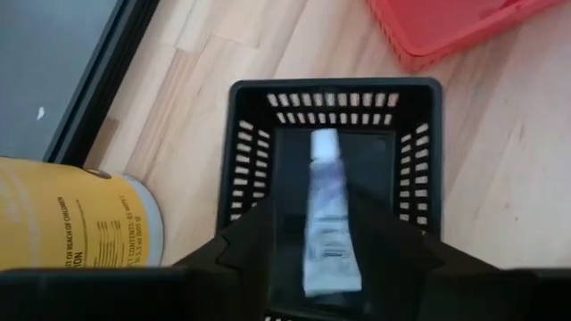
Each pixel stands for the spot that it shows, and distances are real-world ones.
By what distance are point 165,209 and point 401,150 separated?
0.586 ft

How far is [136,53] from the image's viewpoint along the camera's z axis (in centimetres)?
25.2

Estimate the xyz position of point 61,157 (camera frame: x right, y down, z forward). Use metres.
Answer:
(-0.184, -0.005, 0.231)

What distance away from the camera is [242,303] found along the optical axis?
2.46 inches

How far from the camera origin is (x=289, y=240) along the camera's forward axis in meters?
0.198

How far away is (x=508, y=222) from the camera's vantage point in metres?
0.173

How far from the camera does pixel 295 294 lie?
191 mm

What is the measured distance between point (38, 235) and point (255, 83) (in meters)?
0.130

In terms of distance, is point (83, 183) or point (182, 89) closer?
point (83, 183)

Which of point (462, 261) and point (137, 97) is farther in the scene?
point (137, 97)

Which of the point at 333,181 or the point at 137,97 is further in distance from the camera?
the point at 137,97

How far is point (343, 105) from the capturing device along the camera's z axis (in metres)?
0.172

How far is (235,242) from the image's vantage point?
71 mm

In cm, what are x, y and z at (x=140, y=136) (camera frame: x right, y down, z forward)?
(-12.3, -2.2, 24.0)

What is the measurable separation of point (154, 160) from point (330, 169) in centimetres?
14.5

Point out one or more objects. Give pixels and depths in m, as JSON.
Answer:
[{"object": "small white squeeze tube", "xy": [326, 214], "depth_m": 0.179}, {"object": "black slotted plastic basket", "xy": [332, 98], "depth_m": 0.174}]

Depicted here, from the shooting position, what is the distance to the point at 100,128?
25.0 centimetres

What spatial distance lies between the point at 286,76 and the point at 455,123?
12.1 cm
